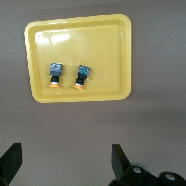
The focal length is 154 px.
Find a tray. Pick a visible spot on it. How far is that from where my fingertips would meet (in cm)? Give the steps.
Where the fingertips would meet: pixel (68, 147), depth ≈ 16.4 cm
Tray: pixel (117, 55), depth ≈ 50.4 cm
Ahead = object depth - fingertip depth = 50.4 - 16.4 = 34.0 cm
Right of the fingertips ≈ 13.9 cm
Down from the fingertips ≈ -17.9 cm
Total distance = √(ahead² + right² + down²) = √(34.0² + 13.9² + (-17.9)²) = 40.9 cm
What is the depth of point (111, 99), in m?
0.510
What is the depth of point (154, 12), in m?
0.466
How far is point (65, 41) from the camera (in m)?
0.508
